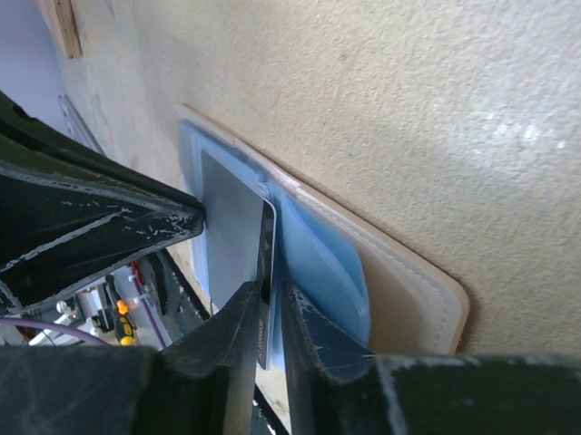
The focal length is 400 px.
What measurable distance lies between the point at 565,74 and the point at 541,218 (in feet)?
0.07

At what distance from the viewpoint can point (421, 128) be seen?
8.1cm

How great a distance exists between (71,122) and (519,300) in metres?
0.66

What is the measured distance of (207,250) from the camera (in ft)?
0.64

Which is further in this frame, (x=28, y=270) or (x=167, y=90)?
(x=167, y=90)

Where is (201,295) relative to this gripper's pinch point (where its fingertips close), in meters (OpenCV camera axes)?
(-0.056, 0.029, 0.135)

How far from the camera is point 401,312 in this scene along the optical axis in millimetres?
100

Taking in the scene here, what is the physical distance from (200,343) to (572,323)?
0.228 feet

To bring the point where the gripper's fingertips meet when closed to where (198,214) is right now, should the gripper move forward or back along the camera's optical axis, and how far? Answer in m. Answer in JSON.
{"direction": "forward", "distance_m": 0.026}

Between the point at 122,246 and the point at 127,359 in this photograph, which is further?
the point at 122,246

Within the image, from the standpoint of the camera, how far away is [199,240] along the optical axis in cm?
20.4

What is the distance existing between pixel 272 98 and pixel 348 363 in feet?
0.27

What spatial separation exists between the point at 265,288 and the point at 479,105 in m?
0.10

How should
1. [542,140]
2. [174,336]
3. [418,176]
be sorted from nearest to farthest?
1. [542,140]
2. [418,176]
3. [174,336]

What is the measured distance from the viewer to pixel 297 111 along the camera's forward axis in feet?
0.37

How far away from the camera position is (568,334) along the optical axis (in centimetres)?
7.0

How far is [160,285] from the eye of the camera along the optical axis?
35.2cm

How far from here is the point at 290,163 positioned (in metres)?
0.13

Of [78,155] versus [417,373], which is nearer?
[417,373]

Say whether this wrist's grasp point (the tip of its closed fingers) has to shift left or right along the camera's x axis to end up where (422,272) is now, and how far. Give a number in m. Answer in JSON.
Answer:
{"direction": "right", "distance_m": 0.038}

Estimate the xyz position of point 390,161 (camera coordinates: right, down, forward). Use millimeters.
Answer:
(23, -13, 91)

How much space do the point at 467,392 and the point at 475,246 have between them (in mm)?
54

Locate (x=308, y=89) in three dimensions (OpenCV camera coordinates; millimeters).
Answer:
(5, -35, 107)

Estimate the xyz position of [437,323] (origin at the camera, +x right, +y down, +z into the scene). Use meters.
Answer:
(0.034, 0.024, 0.092)

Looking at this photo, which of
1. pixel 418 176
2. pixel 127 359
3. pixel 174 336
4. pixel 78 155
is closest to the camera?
pixel 127 359

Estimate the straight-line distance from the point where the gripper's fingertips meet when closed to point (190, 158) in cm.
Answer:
7.8

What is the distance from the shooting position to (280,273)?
14.2 cm
